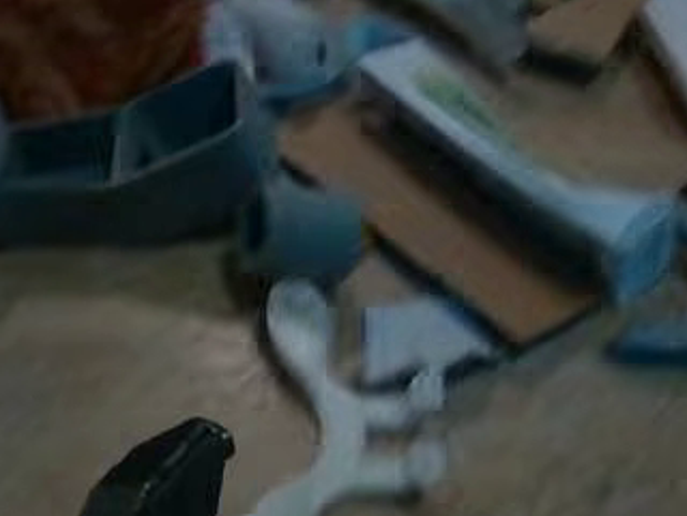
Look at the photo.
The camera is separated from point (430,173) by 32.4 centimeters.
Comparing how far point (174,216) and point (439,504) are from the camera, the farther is point (174,216).
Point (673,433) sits 24.1 centimeters from the camera.
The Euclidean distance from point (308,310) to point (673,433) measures 11.0 centimeters.
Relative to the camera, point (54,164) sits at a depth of 31.5 centimeters.
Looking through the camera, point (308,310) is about 26.4 centimeters away.
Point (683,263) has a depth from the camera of 28.8 centimeters.
